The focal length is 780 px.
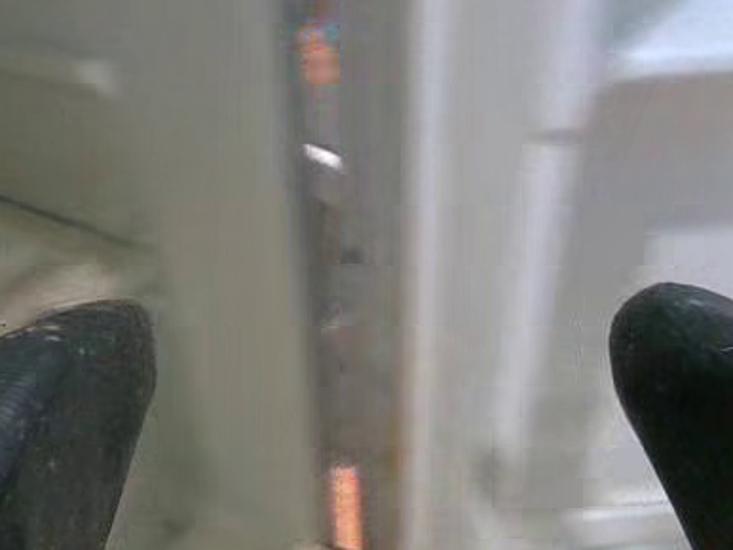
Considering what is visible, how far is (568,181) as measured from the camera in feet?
0.823

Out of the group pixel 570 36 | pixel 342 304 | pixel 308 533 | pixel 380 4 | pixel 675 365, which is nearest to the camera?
pixel 675 365

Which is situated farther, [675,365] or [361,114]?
[361,114]

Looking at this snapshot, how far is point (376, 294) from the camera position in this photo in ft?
1.242

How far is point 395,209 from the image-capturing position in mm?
344

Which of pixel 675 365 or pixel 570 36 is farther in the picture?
pixel 570 36

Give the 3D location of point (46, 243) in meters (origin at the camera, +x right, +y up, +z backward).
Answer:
(-0.154, 0.015, -0.367)

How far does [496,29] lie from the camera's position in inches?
10.15

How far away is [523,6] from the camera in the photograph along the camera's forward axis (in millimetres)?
241

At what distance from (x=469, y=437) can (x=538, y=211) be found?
0.142 metres

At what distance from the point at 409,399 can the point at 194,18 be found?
0.696ft

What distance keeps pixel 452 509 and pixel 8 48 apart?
1.073 feet

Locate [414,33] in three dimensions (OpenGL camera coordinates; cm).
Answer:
(1.8, 9.1, -29.4)

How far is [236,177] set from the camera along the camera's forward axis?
1.208 feet

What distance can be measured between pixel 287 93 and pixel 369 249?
0.081m

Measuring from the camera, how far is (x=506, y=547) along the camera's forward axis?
369 millimetres

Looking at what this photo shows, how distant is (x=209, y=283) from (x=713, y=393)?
1.168 feet

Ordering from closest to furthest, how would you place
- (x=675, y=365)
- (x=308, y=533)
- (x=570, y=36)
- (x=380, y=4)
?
(x=675, y=365) < (x=570, y=36) < (x=380, y=4) < (x=308, y=533)

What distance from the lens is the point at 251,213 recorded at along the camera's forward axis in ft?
1.241

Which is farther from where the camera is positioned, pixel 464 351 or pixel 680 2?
pixel 464 351

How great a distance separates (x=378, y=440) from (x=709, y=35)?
0.919 ft

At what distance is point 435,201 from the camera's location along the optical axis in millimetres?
329

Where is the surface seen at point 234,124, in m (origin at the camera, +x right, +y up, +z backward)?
(-0.060, 0.068, -0.351)
